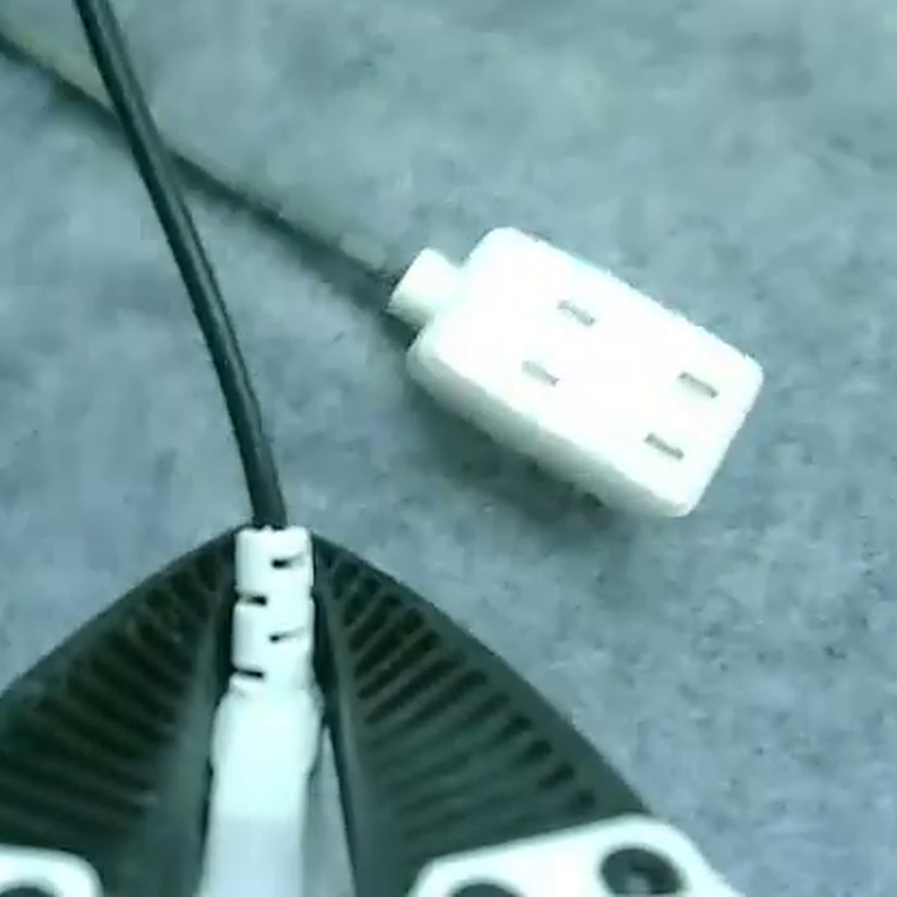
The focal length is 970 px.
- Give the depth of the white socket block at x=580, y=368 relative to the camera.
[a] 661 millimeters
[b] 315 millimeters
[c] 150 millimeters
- c
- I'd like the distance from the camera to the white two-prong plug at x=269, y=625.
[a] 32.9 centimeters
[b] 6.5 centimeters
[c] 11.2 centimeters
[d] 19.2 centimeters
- c
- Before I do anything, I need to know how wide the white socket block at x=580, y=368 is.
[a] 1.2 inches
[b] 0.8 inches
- a
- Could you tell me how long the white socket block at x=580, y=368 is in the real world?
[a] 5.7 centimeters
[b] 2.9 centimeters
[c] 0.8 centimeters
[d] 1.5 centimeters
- a
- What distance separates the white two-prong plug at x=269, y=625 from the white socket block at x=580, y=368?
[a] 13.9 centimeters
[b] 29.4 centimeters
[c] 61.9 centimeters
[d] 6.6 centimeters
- d
